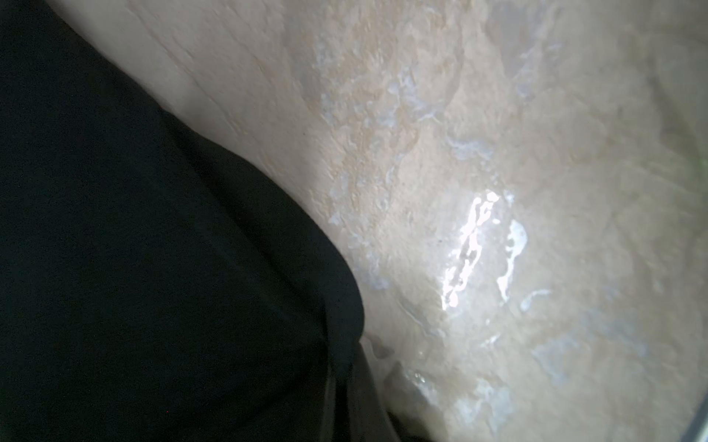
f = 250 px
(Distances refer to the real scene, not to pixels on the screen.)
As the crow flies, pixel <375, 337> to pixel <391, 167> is 5.7 cm.
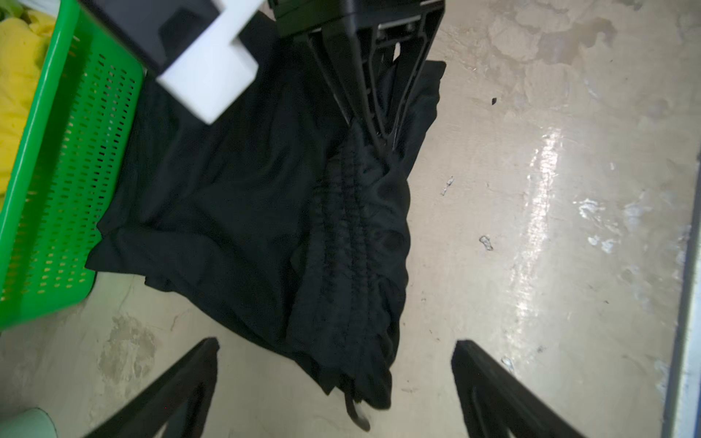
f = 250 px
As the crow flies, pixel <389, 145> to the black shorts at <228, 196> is 17.1 cm.
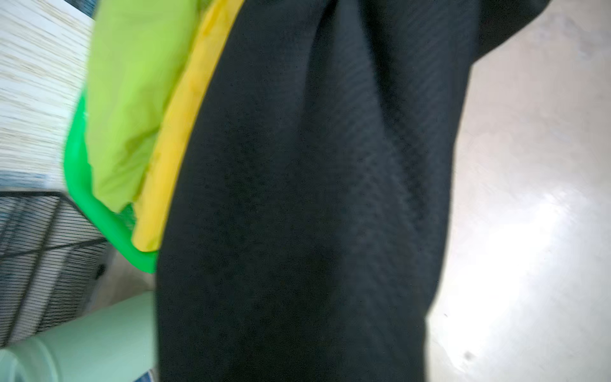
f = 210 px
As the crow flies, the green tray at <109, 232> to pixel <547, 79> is 49.5 cm.
